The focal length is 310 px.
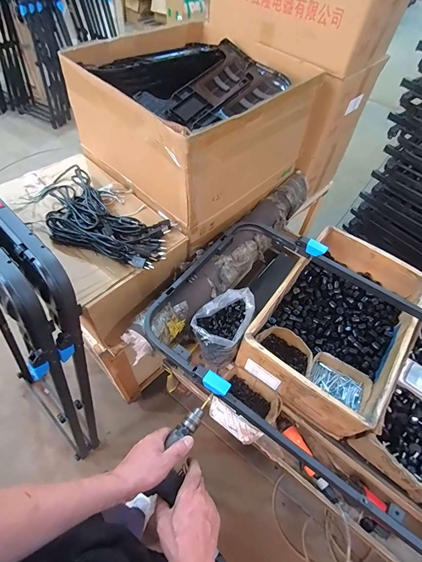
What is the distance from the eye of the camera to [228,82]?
0.963 meters

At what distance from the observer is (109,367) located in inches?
40.47

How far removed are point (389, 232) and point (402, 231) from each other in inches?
2.65

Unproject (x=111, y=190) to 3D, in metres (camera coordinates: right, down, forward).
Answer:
(-0.304, -0.277, 0.929)

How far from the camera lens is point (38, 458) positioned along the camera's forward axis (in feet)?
4.361

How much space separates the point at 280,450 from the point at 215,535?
14.83 inches

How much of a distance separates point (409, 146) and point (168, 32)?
1159mm

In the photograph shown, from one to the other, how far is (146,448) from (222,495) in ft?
3.285

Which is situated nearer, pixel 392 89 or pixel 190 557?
pixel 190 557

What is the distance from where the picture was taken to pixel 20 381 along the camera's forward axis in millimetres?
1518

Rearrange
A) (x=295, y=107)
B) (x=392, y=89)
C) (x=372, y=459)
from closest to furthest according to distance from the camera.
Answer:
(x=372, y=459) → (x=295, y=107) → (x=392, y=89)

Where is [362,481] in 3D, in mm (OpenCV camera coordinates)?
(388, 515, 781)

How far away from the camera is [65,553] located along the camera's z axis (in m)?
0.470

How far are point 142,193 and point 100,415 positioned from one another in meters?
1.098

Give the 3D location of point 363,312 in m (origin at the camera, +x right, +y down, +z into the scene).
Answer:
(0.480, 0.101, 0.962)

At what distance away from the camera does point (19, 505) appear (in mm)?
410

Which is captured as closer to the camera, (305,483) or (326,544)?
(305,483)

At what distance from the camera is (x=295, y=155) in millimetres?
1059

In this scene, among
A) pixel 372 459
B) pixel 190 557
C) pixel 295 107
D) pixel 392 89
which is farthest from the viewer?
pixel 392 89

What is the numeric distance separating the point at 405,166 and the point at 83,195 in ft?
4.753

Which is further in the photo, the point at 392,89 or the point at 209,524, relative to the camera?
the point at 392,89

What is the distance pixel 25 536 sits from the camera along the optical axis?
401 millimetres

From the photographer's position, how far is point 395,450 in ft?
2.497
